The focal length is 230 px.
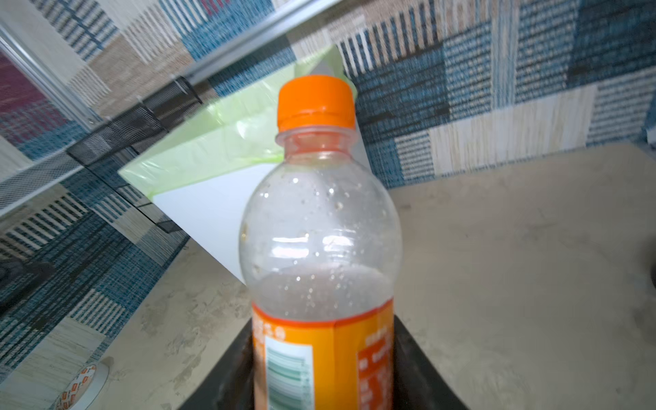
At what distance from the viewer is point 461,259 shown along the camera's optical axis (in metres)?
0.366

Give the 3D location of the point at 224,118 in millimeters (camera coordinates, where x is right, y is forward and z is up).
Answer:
(-200, 460, 156)

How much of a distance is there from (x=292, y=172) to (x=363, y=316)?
0.048 m

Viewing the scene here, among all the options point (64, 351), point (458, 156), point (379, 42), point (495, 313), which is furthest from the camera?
point (64, 351)

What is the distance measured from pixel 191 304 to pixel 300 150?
0.624 metres

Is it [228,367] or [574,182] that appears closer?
[228,367]

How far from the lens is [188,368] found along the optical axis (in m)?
0.432

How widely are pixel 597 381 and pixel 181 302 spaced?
0.727 metres

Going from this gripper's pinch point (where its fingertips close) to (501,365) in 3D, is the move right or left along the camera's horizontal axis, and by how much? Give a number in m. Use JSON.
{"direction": "right", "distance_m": 0.203}

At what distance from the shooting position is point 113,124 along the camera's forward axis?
1.468ft

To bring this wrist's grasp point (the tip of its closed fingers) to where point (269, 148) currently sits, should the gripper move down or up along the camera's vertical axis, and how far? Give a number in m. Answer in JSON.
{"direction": "up", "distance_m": 0.098}

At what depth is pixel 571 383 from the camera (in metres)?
0.234

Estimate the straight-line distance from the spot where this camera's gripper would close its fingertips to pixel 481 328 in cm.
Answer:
30.0

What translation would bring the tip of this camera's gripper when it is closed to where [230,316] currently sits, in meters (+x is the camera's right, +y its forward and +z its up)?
(-0.194, 0.385, -0.172)

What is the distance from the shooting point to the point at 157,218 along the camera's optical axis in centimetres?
78.9

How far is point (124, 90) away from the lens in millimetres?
575

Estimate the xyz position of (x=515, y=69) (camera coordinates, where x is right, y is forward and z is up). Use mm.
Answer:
(320, 387, 209)

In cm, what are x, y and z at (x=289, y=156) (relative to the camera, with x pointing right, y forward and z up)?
(-1.3, 8.5, 1.6)

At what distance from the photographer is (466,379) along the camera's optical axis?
0.875 feet

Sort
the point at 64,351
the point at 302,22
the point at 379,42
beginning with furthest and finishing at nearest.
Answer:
1. the point at 64,351
2. the point at 379,42
3. the point at 302,22

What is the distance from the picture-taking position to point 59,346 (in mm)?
552

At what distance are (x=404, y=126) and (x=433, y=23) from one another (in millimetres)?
167

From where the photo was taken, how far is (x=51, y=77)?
58.8 cm

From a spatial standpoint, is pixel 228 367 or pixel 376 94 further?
pixel 376 94

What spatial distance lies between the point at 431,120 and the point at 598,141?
287 mm

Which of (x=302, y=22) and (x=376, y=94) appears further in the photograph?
(x=376, y=94)

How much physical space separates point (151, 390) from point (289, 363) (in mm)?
561
